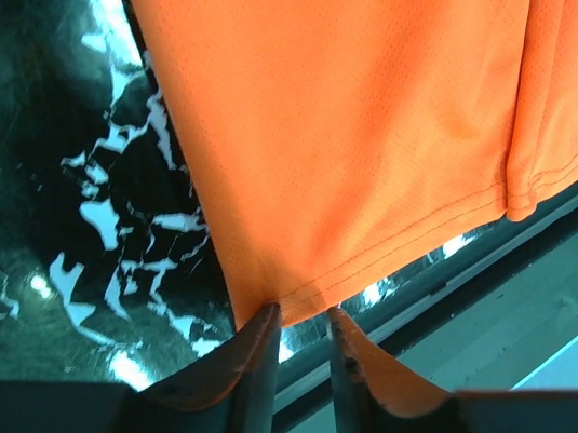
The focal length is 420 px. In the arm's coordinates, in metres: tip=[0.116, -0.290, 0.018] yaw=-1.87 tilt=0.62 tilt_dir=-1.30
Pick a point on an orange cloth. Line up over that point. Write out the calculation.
Orange cloth: pixel (355, 132)
Going straight down, the gripper lands at: (296, 313)
Gap right in the picture ≈ 0.022 m
Gap up in the picture ≈ 0.060 m
Picture right, in the arm's axes = (cos(yaw), sin(yaw)) = (cos(-1.87), sin(-1.87)) = (-0.295, -0.956)
Picture up, in the arm's axes = (-sin(yaw), cos(yaw)) = (0.956, -0.295)
Move = gap right × picture right + gap up × picture up = 0.022 × (-0.295, -0.956) + 0.060 × (0.956, -0.295) = (0.051, -0.039) m
Goal = tip + move = (0.116, -0.290) + (0.051, -0.039) = (0.167, -0.329) m
Distance to move = √(0.051² + (-0.039)²) = 0.064 m
Lined up before the move (within 0.02 m)? 0.064 ≥ 0.02, so no
